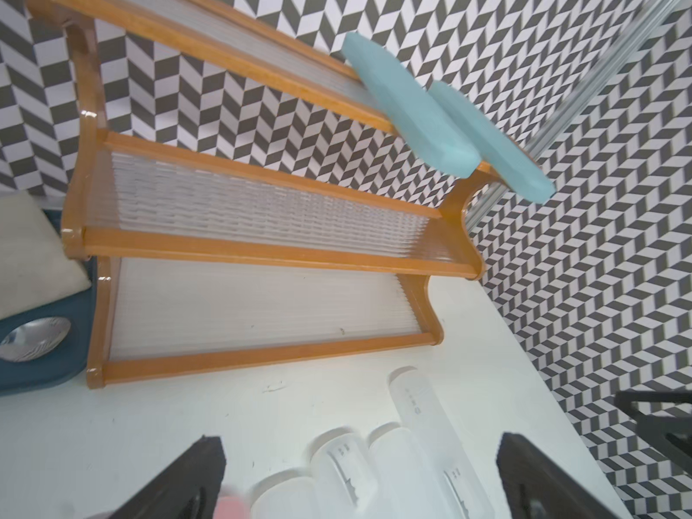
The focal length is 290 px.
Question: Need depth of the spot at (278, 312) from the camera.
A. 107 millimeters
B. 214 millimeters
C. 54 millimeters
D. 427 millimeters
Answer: D. 427 millimeters

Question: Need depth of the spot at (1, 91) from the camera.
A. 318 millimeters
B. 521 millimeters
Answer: A. 318 millimeters

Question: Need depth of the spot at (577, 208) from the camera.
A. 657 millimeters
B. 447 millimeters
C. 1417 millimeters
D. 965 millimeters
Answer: A. 657 millimeters

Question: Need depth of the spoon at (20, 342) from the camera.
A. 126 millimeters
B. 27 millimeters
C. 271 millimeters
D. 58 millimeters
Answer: C. 271 millimeters

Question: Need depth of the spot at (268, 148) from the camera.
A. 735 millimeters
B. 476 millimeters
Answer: B. 476 millimeters

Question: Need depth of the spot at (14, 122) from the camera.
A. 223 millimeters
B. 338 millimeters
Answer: B. 338 millimeters

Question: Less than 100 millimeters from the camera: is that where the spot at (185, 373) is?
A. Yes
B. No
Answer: B. No

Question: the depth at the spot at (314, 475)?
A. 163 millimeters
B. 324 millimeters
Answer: B. 324 millimeters

